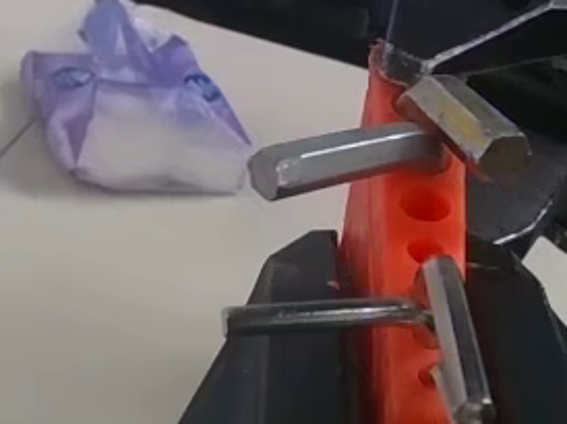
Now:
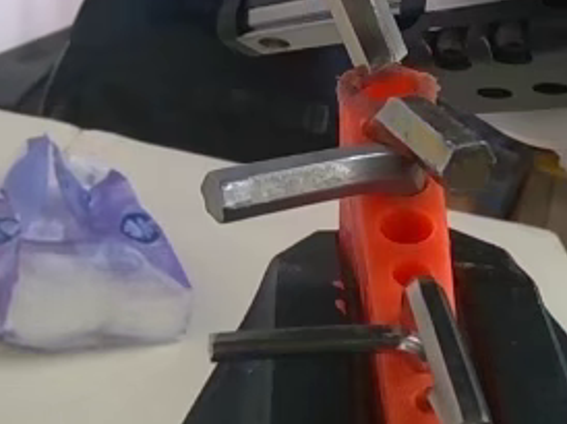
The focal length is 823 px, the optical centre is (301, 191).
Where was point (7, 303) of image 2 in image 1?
[81, 140]
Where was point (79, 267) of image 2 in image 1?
[150, 111]
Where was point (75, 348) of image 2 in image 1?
[140, 192]
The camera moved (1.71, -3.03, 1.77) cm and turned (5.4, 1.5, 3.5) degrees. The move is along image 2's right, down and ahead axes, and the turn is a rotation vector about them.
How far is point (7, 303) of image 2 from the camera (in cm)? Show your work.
Same point in image 1: (81, 140)
Lens distortion: small
With the camera's turn undone = (81, 140) rotated by (-5.4, -1.5, -3.5) degrees = (58, 232)
Parallax in y = 232 − 303 = -71 px
Pixels from centre = 232 − 191 = 41 px
Depth = (focal length × move down − pixels from centre × move ahead) / parallax = (823 × (-3.03) − 41 × 1.77) / (-71) = (-2493.69 − 72.57) / (-71) = -2566.26 / (-71) = 36.1 cm
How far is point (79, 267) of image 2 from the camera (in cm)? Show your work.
Same point in image 1: (150, 111)
Lens distortion: small
With the camera's turn undone = (150, 111) rotated by (-5.4, -1.5, -3.5) degrees = (126, 199)
Parallax in y = 199 − 267 = -68 px
Pixels from centre = 199 − 191 = 8 px
Depth = (focal length × move down − pixels from centre × move ahead) / parallax = (823 × (-3.03) − 8 × 1.77) / (-68) = (-2493.69 − 14.16) / (-68) = -2507.85 / (-68) = 36.9 cm
